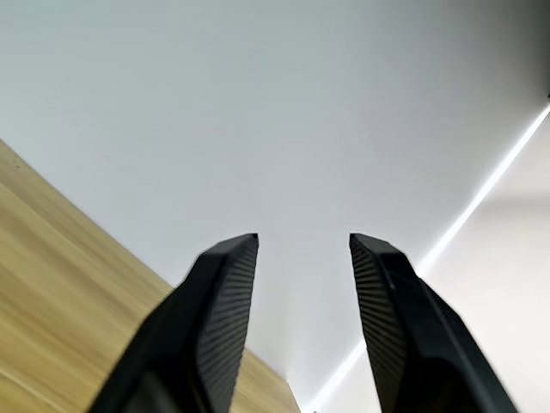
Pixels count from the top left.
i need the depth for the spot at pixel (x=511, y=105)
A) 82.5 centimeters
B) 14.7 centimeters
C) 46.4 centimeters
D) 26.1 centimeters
A
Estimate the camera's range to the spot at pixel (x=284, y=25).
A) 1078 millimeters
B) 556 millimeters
B
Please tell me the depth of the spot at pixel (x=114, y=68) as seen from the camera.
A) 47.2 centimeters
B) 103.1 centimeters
A
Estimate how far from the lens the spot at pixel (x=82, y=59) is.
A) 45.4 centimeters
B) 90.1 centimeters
A
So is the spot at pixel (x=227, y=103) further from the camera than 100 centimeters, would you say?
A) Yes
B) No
B
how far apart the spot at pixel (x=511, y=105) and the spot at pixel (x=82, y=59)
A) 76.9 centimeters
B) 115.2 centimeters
B
